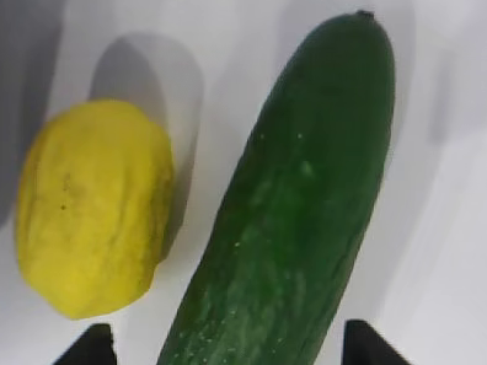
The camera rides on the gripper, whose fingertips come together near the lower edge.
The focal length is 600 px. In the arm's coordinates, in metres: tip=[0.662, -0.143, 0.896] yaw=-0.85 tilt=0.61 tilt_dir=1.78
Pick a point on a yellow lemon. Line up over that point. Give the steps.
Yellow lemon: pixel (95, 204)
Going straight down, the gripper lands at: (380, 270)
Error right in the picture ~ -0.080 m
Error up in the picture ~ 0.026 m
Picture right, in the arm's axes = (cos(yaw), sin(yaw)) = (cos(-0.85), sin(-0.85)) = (0.660, -0.751)
Picture up, in the arm's axes = (-sin(yaw), cos(yaw)) = (0.751, 0.660)
Move = error right * picture right + error up * picture up = -0.080 * (0.660, -0.751) + 0.026 * (0.751, 0.660) = (-0.033, 0.077) m
New position = tip + move = (0.662, -0.143) + (-0.033, 0.077) = (0.629, -0.066) m
Distance to move = sqrt((-0.033)**2 + 0.077**2) = 0.084 m
Lined up before the move (within 0.02 m)? 0.084 >= 0.02, so no
